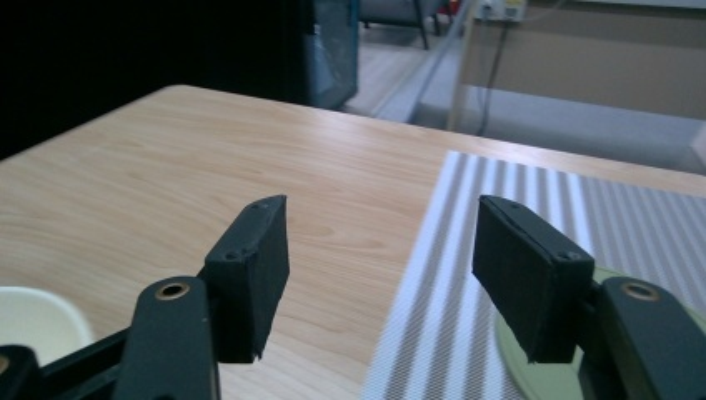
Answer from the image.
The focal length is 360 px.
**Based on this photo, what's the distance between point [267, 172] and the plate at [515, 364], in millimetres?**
Close to 308 mm.

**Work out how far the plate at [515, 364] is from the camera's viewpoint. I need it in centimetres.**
It's roughly 23 cm from the lens.

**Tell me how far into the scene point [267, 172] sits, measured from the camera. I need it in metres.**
Approximately 0.42 m.

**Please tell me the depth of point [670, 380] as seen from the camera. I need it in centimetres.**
5 cm.

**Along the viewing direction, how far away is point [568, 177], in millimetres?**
The depth is 414 mm.

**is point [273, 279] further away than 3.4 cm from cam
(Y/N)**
Y

